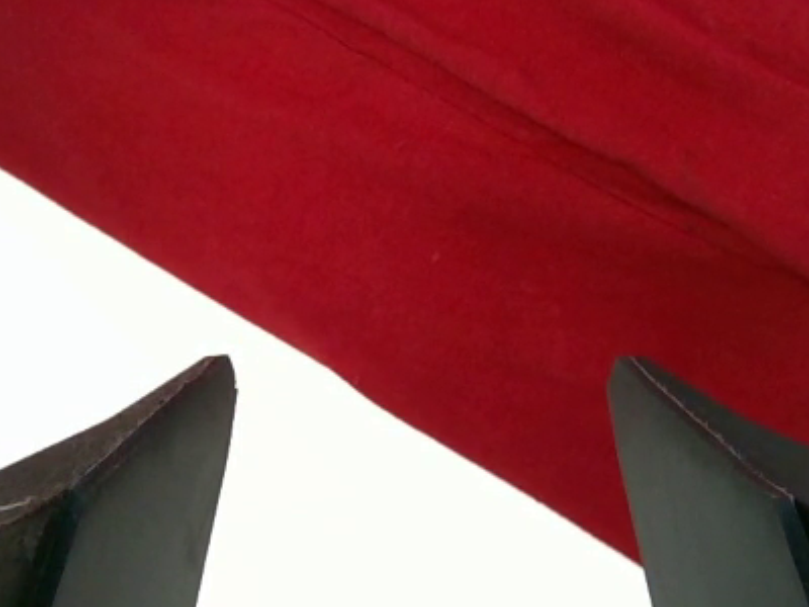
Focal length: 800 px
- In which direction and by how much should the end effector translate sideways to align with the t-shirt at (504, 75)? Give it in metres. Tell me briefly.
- Around 0.023 metres right.
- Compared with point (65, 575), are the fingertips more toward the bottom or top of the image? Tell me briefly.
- The fingertips are nearer the top of the image than point (65, 575).
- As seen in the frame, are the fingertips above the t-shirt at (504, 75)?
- No.
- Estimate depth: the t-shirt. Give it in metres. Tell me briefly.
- Close to 0.219 metres.
